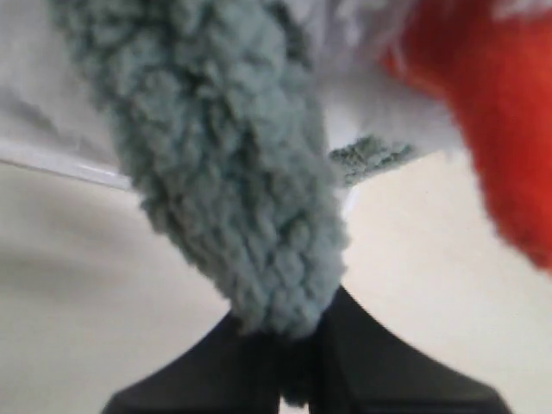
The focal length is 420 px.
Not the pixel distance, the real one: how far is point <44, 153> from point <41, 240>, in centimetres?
approx. 3.2 centimetres
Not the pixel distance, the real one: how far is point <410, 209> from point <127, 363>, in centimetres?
approx. 19.5 centimetres
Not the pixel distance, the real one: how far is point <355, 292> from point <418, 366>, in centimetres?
approx. 20.2 centimetres
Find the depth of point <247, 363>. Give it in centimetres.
approx. 6.5 centimetres
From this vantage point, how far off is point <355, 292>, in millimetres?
approx. 260 millimetres
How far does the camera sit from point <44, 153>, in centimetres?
approx. 15.5 centimetres
